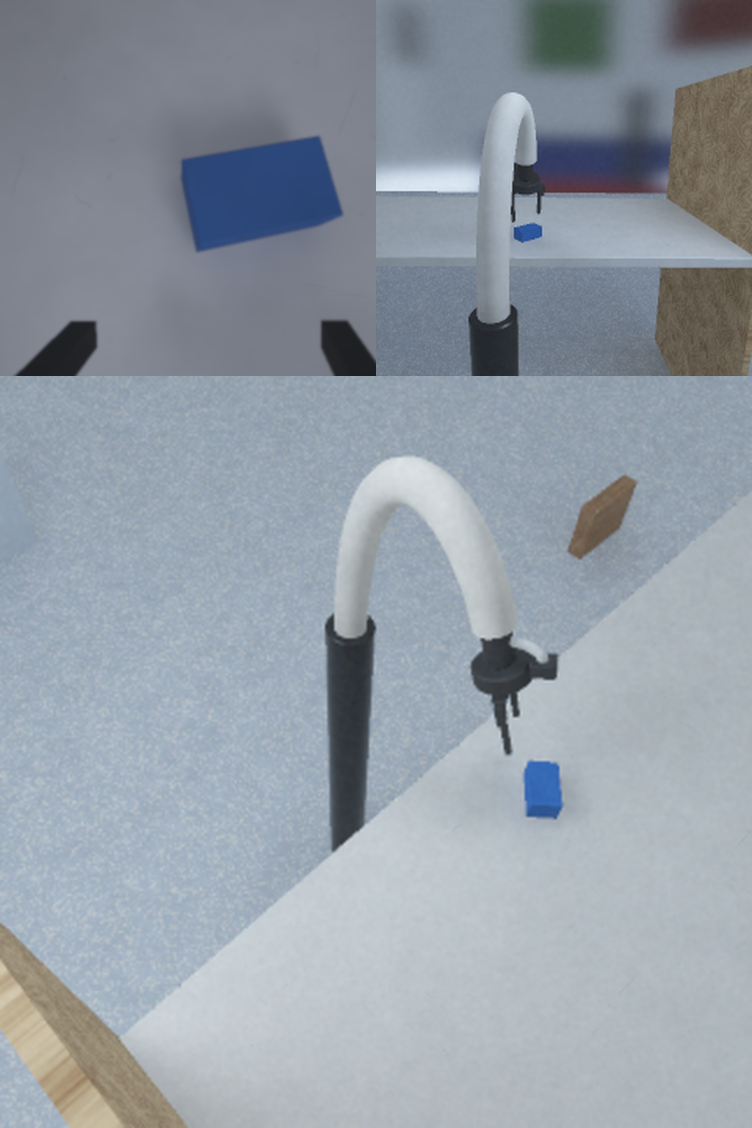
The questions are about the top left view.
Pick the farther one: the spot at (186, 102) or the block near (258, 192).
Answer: spot at (186, 102)
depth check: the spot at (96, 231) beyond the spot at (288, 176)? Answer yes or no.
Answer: Yes.
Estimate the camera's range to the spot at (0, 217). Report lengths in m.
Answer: 0.226
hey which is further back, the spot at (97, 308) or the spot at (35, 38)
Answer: spot at (35, 38)
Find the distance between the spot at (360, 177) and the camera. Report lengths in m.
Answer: 0.237
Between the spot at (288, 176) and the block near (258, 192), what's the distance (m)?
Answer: 0.019
